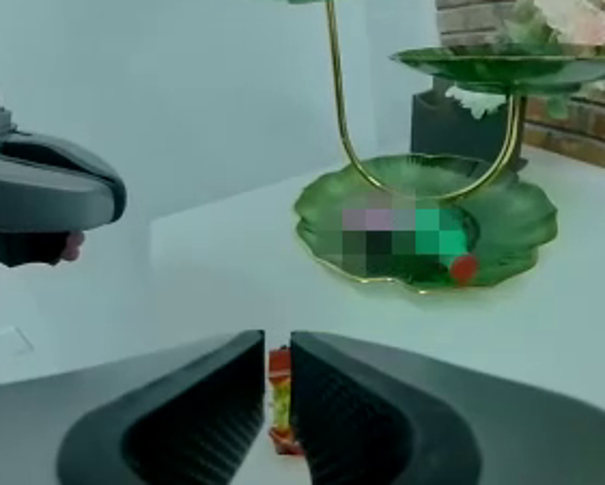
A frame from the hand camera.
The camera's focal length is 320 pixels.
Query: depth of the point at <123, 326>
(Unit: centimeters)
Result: 86 centimeters
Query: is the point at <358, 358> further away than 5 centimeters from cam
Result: Yes
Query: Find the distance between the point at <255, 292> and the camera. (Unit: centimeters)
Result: 31 centimeters
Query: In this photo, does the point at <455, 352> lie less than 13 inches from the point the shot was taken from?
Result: Yes
